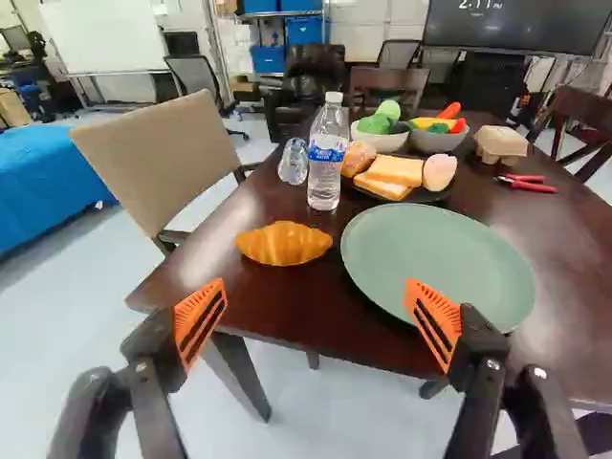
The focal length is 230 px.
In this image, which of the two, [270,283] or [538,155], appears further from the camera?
[538,155]

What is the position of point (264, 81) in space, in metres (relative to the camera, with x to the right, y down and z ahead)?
(-0.705, -2.196, 3.199)

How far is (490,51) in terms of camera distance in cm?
250.4

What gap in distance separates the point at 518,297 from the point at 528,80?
457.8 centimetres

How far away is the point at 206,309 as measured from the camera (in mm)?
148

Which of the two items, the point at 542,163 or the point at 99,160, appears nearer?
the point at 99,160

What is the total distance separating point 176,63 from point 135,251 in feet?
5.82

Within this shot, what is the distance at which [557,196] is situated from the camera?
475mm

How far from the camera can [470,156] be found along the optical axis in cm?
64.0

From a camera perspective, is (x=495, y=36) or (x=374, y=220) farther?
(x=495, y=36)

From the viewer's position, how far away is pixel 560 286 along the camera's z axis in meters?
0.30

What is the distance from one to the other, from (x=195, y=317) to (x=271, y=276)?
17.8 centimetres

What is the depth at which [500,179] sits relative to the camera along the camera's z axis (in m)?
0.52

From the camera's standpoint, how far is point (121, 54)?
3243mm

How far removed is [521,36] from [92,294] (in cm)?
440.7

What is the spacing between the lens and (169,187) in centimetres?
61.9

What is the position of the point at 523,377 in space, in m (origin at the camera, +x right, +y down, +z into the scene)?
(0.096, 0.064, 0.101)

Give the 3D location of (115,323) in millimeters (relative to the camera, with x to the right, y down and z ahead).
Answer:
(-891, 386, 1004)

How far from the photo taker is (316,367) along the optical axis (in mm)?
854

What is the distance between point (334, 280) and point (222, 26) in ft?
12.82

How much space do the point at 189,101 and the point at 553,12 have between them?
12.525ft

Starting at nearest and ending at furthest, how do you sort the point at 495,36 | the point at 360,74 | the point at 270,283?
the point at 270,283 < the point at 360,74 < the point at 495,36

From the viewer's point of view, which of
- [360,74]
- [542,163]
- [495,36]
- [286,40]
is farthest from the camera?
[286,40]
